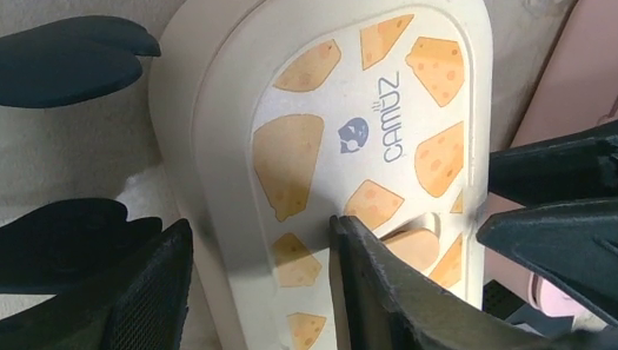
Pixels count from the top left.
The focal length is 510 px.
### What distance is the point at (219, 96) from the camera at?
Maybe 11.4 cm.

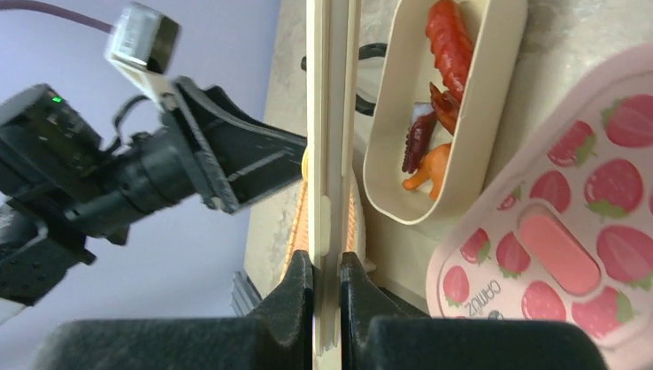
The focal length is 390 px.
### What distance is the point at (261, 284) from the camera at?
Maybe 68.9 cm.

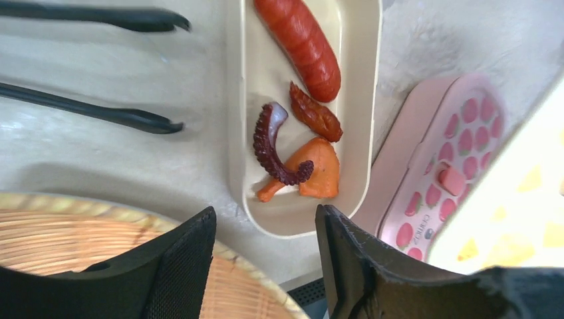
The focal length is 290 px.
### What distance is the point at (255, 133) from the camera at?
Maybe 20.7 cm.

